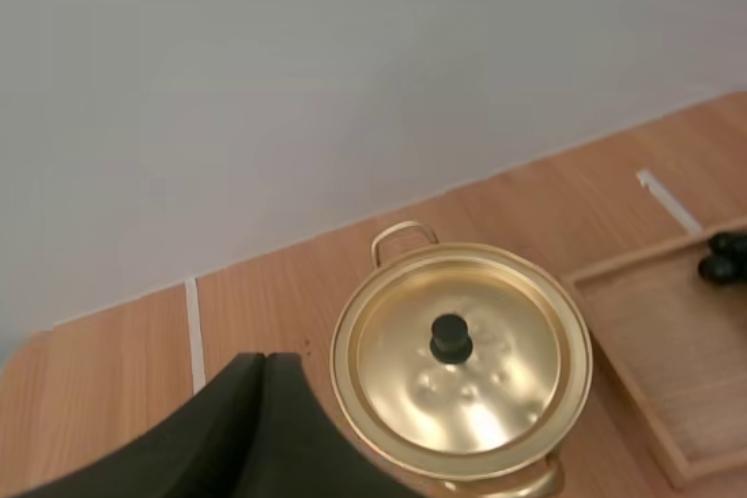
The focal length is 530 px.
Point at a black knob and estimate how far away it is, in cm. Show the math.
Pixel: (452, 344)
Edge pixels: (451, 313), (451, 363)
Size in the image = 363 - 313 = 50 px
Real size ≈ 3.3 cm
Distance from the camera = focal length * real size / size in the image = 530 * 3.3 / 50 = 35.0 cm
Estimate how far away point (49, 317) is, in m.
0.553
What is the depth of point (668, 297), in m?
0.403
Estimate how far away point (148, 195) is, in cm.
46.2
